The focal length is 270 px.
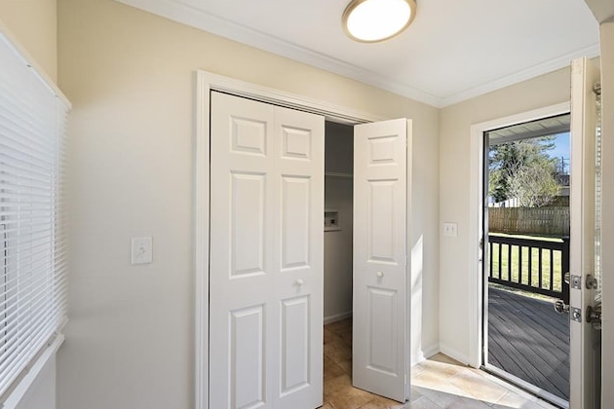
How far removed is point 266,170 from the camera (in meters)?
1.66

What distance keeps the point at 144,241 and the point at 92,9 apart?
1100 mm

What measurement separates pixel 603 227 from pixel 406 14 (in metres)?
1.25

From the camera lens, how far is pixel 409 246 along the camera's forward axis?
1.95 meters

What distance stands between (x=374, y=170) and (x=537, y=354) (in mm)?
2181

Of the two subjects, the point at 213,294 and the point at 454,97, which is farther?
the point at 454,97

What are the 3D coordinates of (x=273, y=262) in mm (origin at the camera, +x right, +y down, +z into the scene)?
(-213, 367, 1700)

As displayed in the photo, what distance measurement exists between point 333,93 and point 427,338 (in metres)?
2.35

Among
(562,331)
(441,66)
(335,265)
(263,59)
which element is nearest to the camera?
(263,59)

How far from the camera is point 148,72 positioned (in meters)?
1.34

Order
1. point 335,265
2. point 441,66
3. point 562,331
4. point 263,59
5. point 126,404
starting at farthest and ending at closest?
point 335,265 → point 562,331 → point 441,66 → point 263,59 → point 126,404

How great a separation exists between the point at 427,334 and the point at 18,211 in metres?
2.92

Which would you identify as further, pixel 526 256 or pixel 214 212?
pixel 526 256

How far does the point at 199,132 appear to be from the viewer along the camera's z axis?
144 centimetres

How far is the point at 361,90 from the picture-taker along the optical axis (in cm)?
212

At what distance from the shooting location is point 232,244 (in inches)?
61.5

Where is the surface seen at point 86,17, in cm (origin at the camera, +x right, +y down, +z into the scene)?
(-100, -85, 122)

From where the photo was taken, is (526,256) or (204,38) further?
(526,256)

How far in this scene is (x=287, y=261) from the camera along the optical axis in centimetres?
176

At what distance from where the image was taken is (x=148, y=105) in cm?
134

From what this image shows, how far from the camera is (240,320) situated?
159cm

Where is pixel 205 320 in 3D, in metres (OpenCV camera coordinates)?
(-0.56, 0.64, 1.47)

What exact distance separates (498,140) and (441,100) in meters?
0.63
